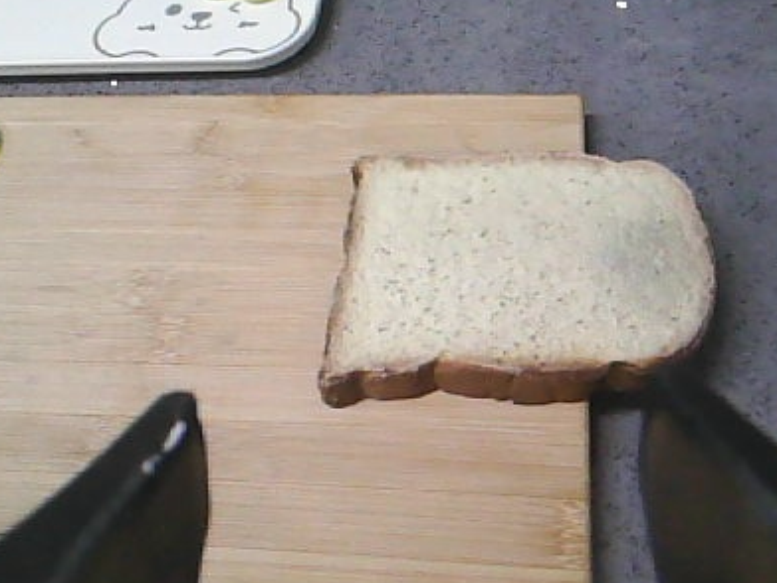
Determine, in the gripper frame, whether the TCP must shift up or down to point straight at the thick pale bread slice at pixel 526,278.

down

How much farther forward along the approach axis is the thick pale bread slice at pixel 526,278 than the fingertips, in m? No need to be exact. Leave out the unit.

0.23

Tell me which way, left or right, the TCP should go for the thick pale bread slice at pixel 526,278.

right

